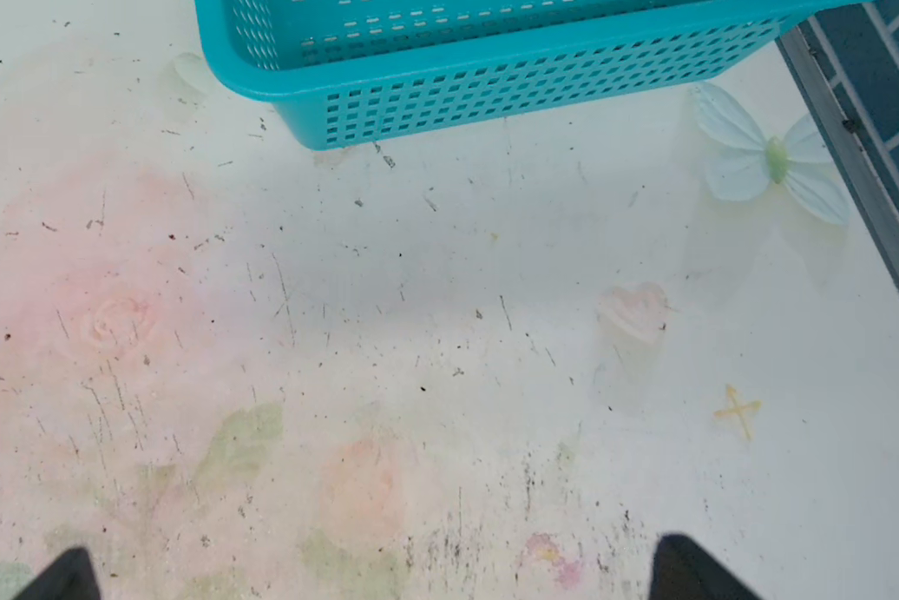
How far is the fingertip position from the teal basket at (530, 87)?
I estimate 0.281 metres.
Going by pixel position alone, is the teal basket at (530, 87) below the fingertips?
No.
